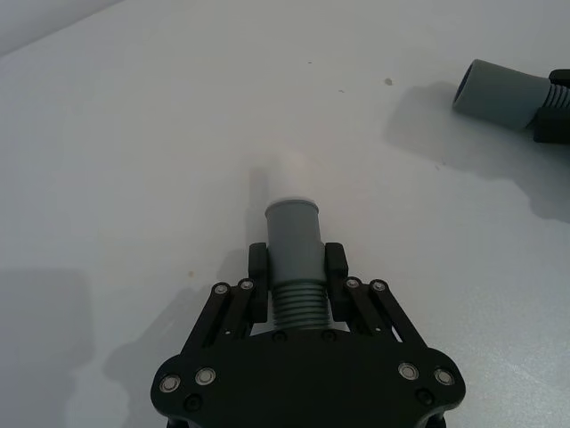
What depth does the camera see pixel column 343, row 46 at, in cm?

Roughly 24.7 centimetres.

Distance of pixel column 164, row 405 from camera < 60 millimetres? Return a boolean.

False

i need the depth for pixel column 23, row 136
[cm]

It's 20.5 centimetres away.

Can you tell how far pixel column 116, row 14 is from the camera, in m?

I'd say 0.247 metres.

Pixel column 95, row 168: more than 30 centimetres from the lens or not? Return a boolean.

False

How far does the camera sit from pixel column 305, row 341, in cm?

Close to 11.5 centimetres.

